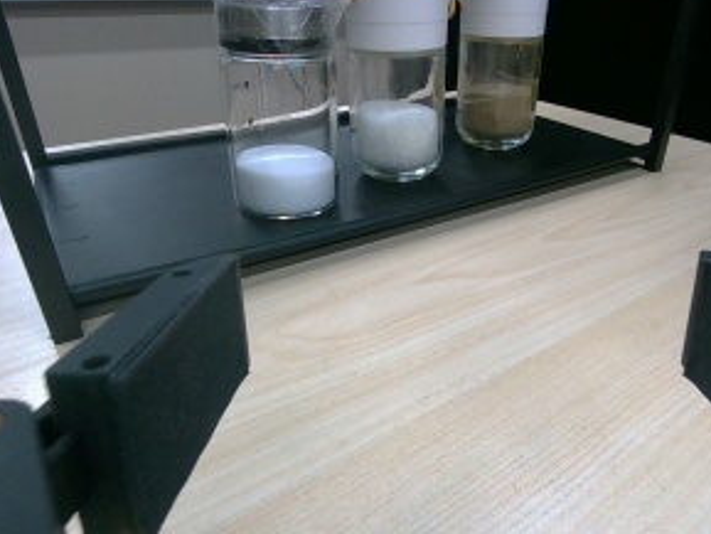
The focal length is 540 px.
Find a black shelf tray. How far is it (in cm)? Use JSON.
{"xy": [141, 212], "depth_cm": 29.0}
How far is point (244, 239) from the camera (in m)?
0.266
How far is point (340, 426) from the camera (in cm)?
17.2
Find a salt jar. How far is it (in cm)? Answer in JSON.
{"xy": [276, 23], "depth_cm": 24.2}
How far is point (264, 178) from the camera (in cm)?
27.5
